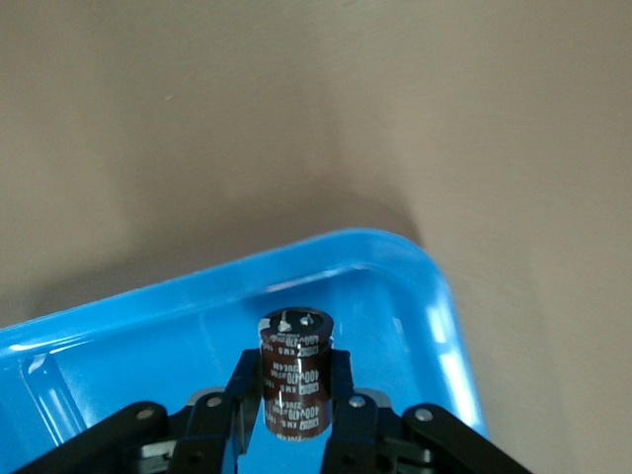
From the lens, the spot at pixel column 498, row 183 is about 6.6 in away.
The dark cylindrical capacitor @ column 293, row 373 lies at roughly 5.7 in from the camera.
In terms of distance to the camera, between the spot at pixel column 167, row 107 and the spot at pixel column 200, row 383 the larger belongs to the spot at pixel column 200, row 383.
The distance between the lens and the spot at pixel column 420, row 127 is 6.6 in.
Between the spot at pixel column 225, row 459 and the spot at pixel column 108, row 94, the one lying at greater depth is the spot at pixel column 108, row 94.
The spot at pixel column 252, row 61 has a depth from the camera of 6.6 in.
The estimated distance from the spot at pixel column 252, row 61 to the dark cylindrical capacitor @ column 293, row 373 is 5.3 in.
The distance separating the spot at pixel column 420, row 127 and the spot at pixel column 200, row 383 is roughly 6.7 in.
